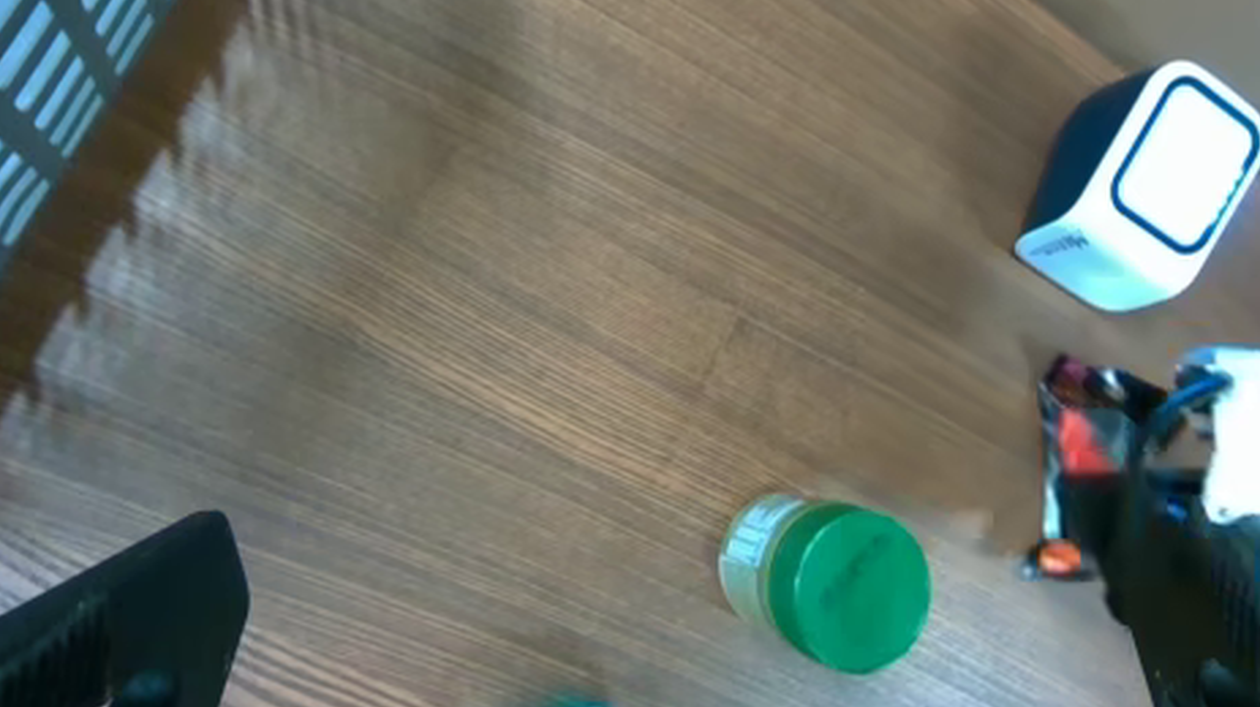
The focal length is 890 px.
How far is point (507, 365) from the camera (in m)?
0.414
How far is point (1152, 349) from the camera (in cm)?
55.0
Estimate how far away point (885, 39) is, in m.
0.520
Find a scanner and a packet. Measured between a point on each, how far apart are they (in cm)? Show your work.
Scanner: at (1144, 186), depth ~ 47.5 cm
Packet: at (1073, 441), depth ~ 47.2 cm
Offset in the image plane ~ 14.3 cm
Depth offset = 47.5 - 47.2 = 0.3 cm
Total distance = sqrt(offset in the image plane**2 + depth offset**2) = sqrt(14.3**2 + 0.3**2) = 14.3 cm
